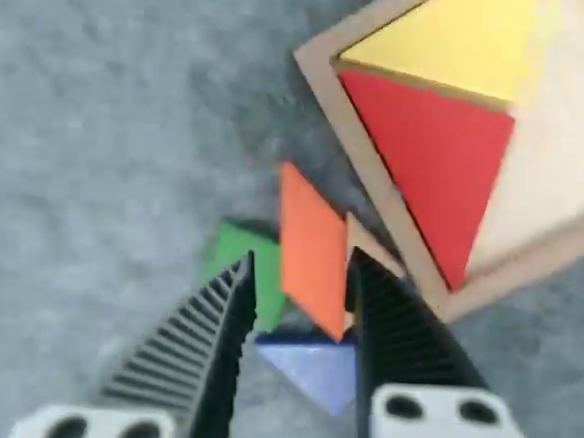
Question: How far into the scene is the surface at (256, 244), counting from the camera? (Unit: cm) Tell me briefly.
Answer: The camera is separated from the surface at (256, 244) by 16.7cm.

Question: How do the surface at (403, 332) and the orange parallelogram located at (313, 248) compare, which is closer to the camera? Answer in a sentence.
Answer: Of the surface at (403, 332) and the orange parallelogram located at (313, 248), the camera is closer to the surface at (403, 332).

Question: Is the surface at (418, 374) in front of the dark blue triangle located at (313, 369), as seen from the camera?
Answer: yes

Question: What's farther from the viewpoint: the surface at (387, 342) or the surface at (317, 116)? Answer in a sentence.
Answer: For the surface at (387, 342) versus the surface at (317, 116), the deeper object is the surface at (317, 116).

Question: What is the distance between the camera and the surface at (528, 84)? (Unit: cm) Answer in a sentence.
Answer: In camera coordinates, the surface at (528, 84) has a depth of 16.3cm.

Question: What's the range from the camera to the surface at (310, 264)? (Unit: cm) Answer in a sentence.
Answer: The estimated depth of the surface at (310, 264) from the camera is 16.2cm.

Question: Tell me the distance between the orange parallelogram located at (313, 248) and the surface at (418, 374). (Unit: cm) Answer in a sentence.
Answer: distance from the orange parallelogram located at (313, 248) to the surface at (418, 374) is roughly 8.1cm

